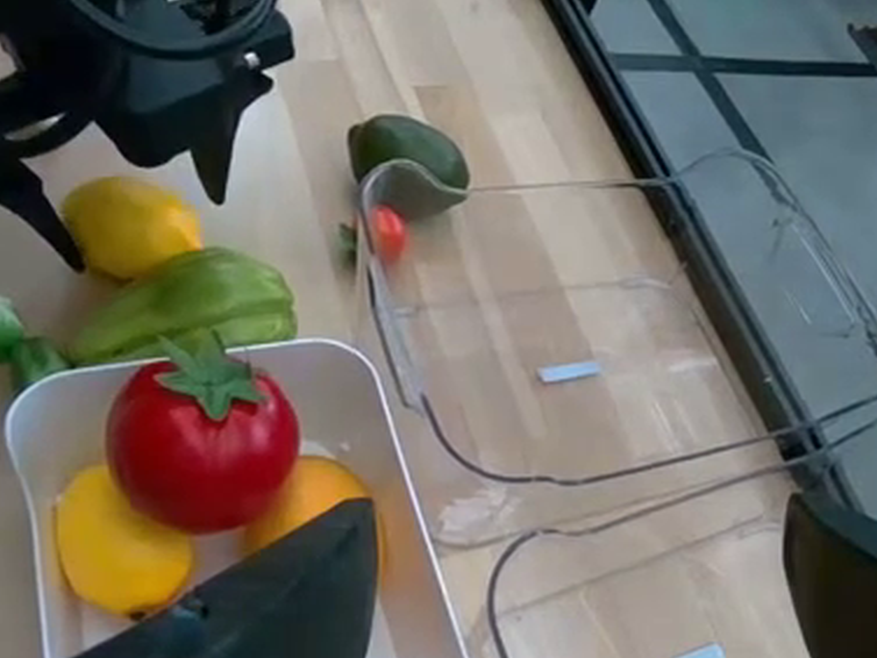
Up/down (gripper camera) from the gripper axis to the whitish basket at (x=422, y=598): down
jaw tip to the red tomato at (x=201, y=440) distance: 190 mm
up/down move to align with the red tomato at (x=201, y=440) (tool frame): down by 45 mm
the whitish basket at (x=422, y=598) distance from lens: 298 mm
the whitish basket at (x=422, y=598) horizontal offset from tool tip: left by 42 mm
